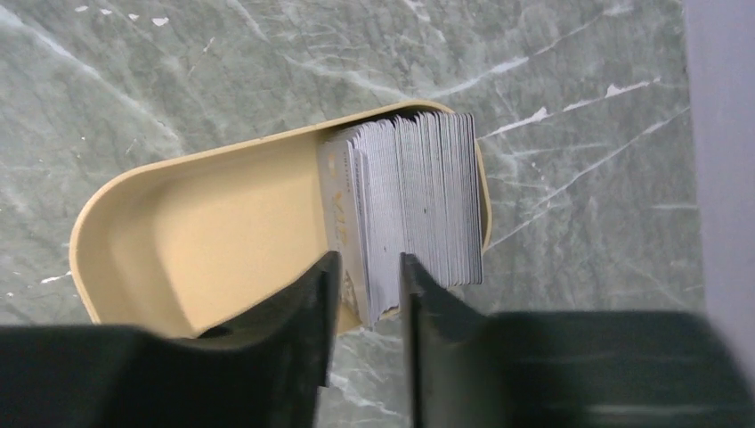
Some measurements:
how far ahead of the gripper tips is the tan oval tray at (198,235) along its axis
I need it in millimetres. 36 mm
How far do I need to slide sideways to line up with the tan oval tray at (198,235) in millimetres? left by 90 mm
